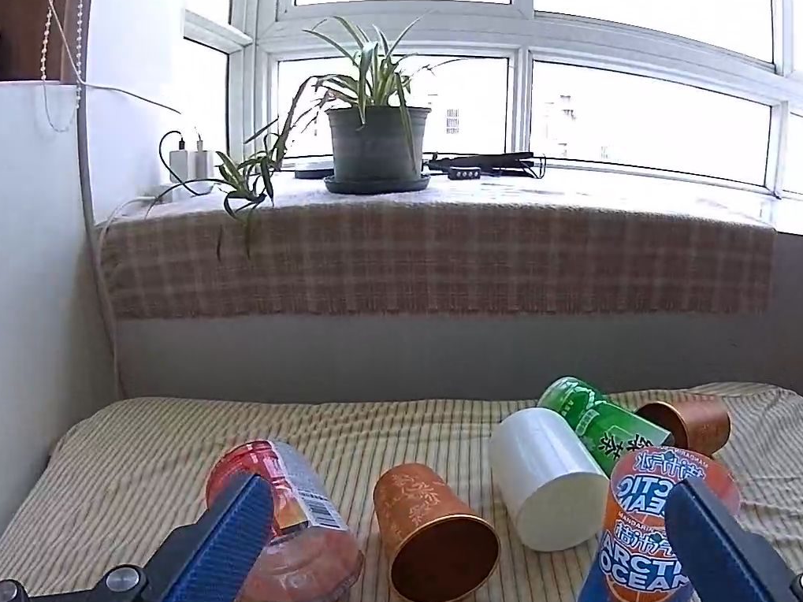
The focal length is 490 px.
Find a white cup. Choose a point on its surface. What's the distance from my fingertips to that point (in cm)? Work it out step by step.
Where the fingertips would meet: at (463, 471), depth ≈ 13.1 cm
White cup: at (552, 485), depth ≈ 29.3 cm
Ahead = object depth − fingertip depth = 29.3 − 13.1 = 16.2 cm
Right of the fingertips ≈ 5.5 cm
Down from the fingertips ≈ 5.4 cm
Total distance = √(ahead² + right² + down²) = √(16.2² + 5.5² + 5.4²) = 17.9 cm
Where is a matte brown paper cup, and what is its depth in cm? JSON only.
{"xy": [438, 546], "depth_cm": 29.7}
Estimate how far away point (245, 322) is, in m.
0.551
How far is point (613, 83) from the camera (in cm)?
117.8
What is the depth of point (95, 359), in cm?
51.0
